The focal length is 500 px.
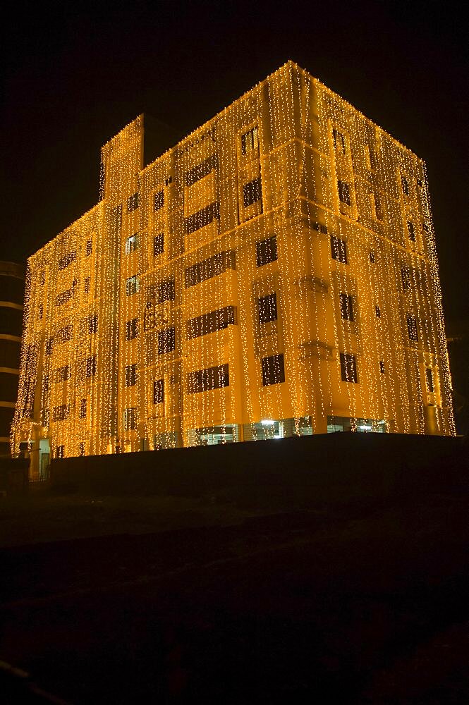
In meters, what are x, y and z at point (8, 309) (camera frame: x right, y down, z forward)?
(-20.63, -3.95, 45.72)

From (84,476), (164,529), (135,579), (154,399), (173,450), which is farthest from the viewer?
(154,399)

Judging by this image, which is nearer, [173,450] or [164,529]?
[164,529]

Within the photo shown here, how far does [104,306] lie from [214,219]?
1214 centimetres

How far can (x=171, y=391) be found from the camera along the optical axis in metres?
30.4

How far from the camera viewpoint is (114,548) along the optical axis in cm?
1001

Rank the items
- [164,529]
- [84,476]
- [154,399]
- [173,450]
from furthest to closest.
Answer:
1. [154,399]
2. [84,476]
3. [173,450]
4. [164,529]

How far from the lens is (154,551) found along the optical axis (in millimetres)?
10141

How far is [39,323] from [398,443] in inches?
1392

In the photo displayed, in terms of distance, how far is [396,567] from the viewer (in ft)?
27.3

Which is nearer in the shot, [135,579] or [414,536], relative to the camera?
[135,579]

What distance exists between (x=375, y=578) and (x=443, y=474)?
11062mm

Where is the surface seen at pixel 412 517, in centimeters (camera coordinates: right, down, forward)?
(449, 418, 1268)

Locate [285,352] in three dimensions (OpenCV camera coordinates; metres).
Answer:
(2.49, 0.02, 24.66)

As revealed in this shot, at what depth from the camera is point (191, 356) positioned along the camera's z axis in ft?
95.3

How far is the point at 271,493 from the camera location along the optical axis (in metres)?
17.6

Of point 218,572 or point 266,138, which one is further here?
point 266,138

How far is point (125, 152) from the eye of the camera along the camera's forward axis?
3738 centimetres

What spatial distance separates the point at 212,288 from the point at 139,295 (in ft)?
25.5

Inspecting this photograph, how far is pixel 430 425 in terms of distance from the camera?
28422 millimetres

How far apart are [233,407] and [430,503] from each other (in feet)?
42.2

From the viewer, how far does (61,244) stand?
43656mm

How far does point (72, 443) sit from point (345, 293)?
23318 millimetres
